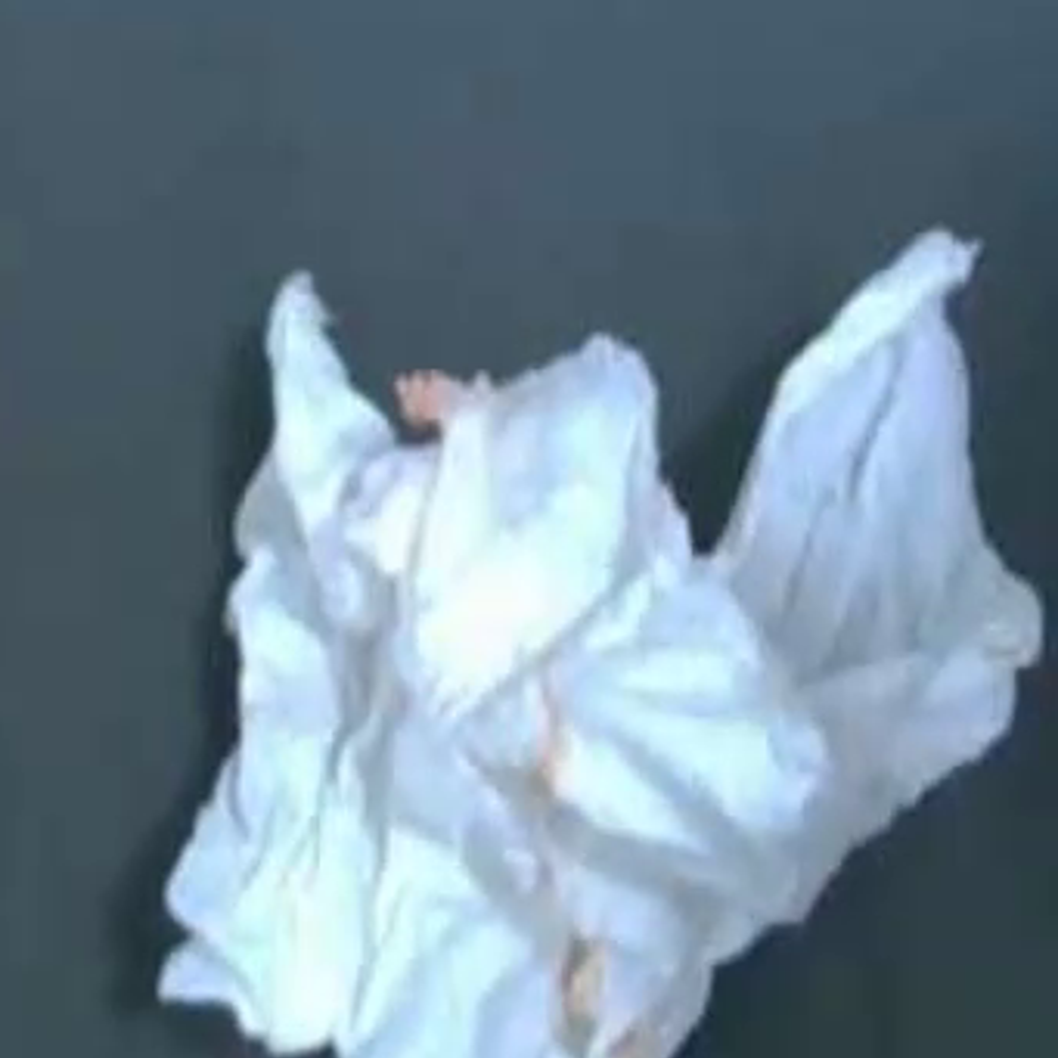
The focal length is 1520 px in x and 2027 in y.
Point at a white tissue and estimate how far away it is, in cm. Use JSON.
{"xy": [566, 752], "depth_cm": 14.5}
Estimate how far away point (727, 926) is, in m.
0.14
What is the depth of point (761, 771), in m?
0.14
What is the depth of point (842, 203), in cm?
20.4
